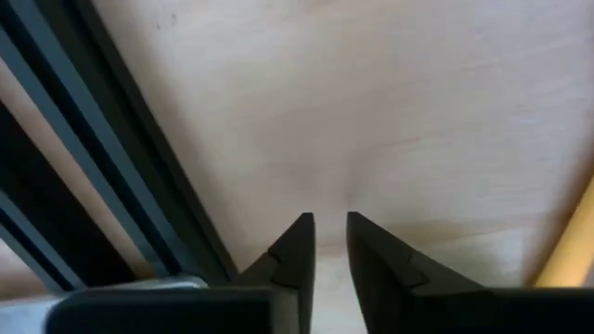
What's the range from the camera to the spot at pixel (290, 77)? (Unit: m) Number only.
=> 0.089
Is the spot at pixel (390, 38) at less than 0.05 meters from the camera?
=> no
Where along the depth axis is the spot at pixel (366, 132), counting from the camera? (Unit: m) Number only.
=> 0.096
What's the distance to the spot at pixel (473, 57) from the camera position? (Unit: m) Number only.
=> 0.082
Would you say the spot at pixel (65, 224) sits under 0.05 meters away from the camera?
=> no
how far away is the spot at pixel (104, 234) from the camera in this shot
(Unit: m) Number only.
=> 0.131
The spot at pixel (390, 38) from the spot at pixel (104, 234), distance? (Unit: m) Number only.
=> 0.137
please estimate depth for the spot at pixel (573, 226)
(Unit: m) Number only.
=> 0.100
